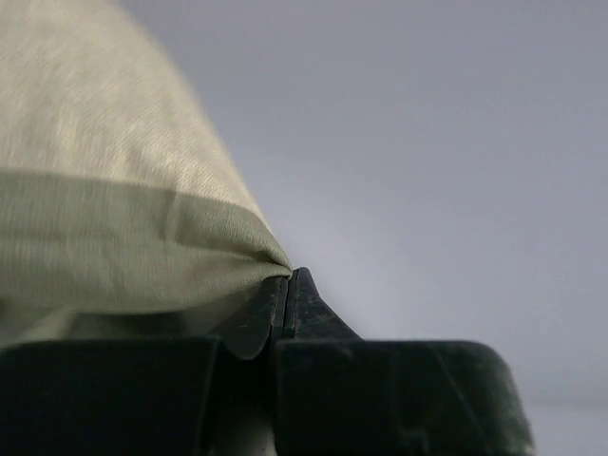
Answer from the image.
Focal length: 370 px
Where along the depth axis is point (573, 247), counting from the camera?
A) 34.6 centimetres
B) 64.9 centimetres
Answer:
A
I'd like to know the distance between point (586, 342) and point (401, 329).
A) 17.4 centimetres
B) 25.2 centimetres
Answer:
B
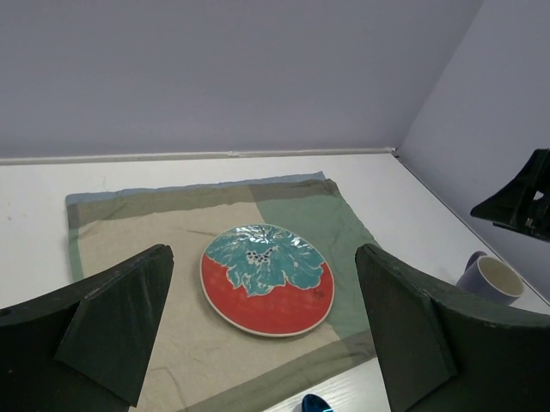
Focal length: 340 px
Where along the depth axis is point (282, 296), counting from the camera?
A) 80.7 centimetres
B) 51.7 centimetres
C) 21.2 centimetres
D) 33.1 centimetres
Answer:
B
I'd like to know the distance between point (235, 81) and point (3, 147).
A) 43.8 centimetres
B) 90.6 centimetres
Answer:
A
